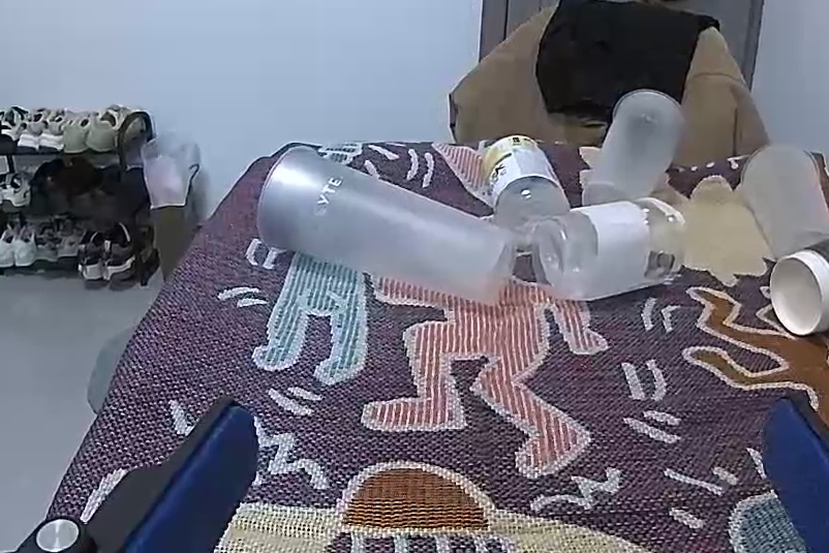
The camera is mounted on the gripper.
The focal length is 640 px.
From the viewpoint of someone looking back toward the camera, is the frosted cup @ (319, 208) left of the bottle @ (623, 245)?

No

To keep a tool well away from the frosted cup, on which side of the bottle @ (623, 245) should it wait, right or left in the image?

Right

